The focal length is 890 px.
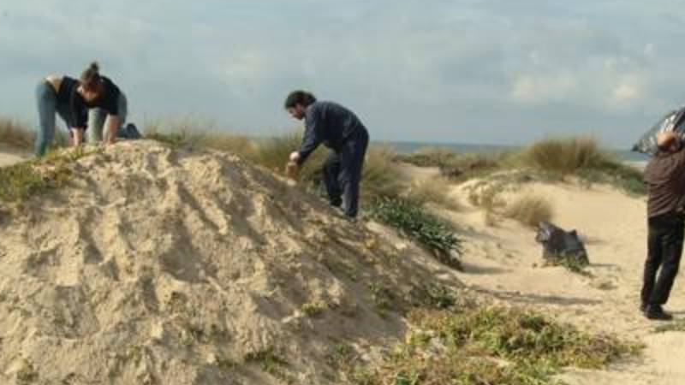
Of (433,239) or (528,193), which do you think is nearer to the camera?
(433,239)

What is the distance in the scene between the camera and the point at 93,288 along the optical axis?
16.3ft

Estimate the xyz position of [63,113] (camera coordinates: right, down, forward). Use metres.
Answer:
(-2.11, -0.60, 6.77)

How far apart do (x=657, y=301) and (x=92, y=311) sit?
4.06 m

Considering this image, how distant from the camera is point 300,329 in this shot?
5.24 meters

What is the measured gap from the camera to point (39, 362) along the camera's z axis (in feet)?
14.7

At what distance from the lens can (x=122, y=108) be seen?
652 centimetres

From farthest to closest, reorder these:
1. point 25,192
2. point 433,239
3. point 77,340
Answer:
1. point 433,239
2. point 25,192
3. point 77,340

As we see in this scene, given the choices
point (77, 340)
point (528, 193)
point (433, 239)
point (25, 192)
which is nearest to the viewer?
point (77, 340)

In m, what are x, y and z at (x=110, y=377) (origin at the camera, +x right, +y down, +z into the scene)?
(-1.18, 0.94, 4.47)

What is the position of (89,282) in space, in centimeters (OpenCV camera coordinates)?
(-143, 51, 502)

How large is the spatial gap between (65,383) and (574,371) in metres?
2.84

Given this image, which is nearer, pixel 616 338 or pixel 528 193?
pixel 616 338

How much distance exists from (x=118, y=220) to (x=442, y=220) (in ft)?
19.4

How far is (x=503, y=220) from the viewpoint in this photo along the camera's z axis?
38.4ft

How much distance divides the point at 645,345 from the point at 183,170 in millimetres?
3285

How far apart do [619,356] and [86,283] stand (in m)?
3.26

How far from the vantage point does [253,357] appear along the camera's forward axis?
16.1 feet

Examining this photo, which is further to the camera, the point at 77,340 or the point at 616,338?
the point at 616,338

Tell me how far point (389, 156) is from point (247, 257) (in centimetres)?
794

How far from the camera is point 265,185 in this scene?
21.5 ft

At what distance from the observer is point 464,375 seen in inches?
184

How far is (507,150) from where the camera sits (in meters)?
16.8
